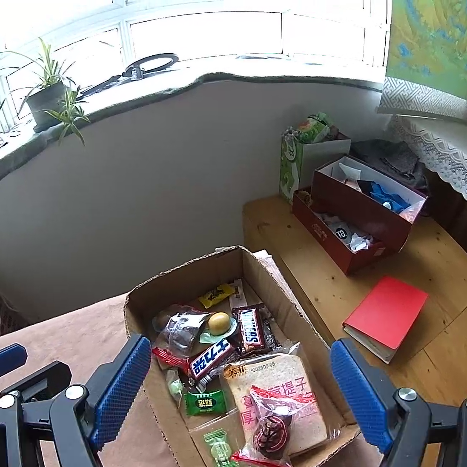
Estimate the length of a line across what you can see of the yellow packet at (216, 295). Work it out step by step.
Actual size ≈ 4.9 cm
Opposite edges: (201, 304), (232, 286)
Apparent size = √((232 − 201)² + (304 − 286)²) = 36 px
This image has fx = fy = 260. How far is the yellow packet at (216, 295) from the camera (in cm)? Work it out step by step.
Depth = focal length × actual size / apparent size = 260 × 4.9 / 36 = 35.4 cm
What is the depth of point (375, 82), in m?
0.674
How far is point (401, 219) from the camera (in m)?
0.542
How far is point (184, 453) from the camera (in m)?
0.198
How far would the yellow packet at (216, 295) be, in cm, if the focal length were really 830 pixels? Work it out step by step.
Depth = focal length × actual size / apparent size = 830 × 4.9 / 36 = 113.0 cm
